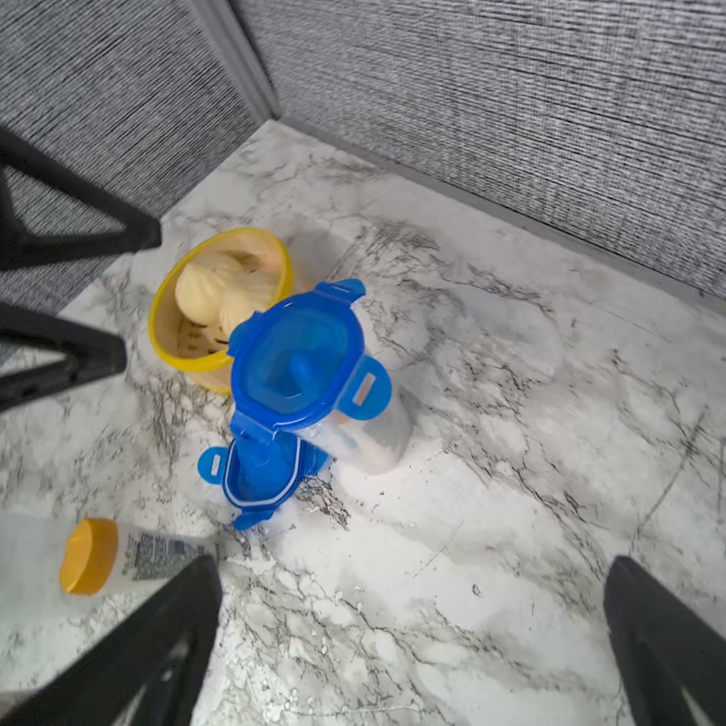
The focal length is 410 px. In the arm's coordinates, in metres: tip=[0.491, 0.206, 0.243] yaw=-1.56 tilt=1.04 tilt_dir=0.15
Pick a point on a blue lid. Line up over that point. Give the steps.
Blue lid: at (297, 346)
Spot straight below the gripper: (491, 612)
Offset right in the picture ≈ -0.090 m
Offset up in the picture ≈ 0.123 m
Picture right, in the arm's axes = (cos(yaw), sin(yaw)) = (cos(-1.56), sin(-1.56)) = (0.011, -1.000)
Picture up, in the arm's axes = (-sin(yaw), cos(yaw)) = (1.000, 0.011)
Move = offset right · picture right + offset up · picture up = -0.090 · (0.011, -1.000) + 0.123 · (1.000, 0.011) = (0.122, 0.091) m
New position = tip + move = (0.491, 0.206) + (0.122, 0.091) = (0.613, 0.297) m
Length of the move = √(0.122² + 0.091²) = 0.152 m
Lined up before moving (within 0.02 m)? 0.152 ≥ 0.02, so no
